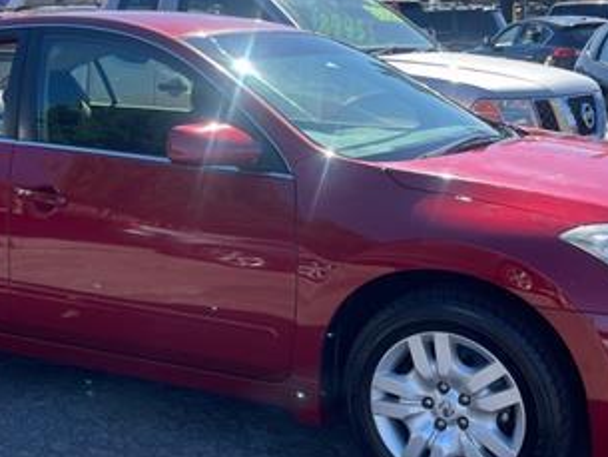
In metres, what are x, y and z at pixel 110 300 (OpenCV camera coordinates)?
(-0.72, 0.27, 3.88)

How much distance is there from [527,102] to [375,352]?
4.27 m

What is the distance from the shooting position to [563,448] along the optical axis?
3179mm

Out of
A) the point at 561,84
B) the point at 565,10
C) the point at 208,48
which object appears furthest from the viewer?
the point at 565,10

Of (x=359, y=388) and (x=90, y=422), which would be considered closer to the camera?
(x=359, y=388)

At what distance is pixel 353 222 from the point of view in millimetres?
3406

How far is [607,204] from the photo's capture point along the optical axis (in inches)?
129

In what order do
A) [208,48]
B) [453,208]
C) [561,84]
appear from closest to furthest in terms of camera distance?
[453,208] < [208,48] < [561,84]

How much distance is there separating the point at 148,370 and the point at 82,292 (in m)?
0.39

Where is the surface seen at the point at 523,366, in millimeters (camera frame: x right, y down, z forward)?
(653, 410, 3155)

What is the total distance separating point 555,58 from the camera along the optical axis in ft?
45.2

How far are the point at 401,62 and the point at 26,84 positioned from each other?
3950 mm

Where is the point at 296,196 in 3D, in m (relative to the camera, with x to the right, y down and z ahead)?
(-0.03, -0.11, 3.51)

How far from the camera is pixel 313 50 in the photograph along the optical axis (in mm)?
4456

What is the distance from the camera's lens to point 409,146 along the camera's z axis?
12.6 feet

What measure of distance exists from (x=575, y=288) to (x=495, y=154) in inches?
34.6

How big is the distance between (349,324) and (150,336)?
2.56 ft

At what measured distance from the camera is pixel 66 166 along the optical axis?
3967 millimetres

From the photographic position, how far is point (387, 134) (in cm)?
396

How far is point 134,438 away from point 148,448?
115 mm

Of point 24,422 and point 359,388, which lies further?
point 24,422

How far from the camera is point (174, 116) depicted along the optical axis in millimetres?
3895

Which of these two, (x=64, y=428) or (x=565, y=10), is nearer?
(x=64, y=428)
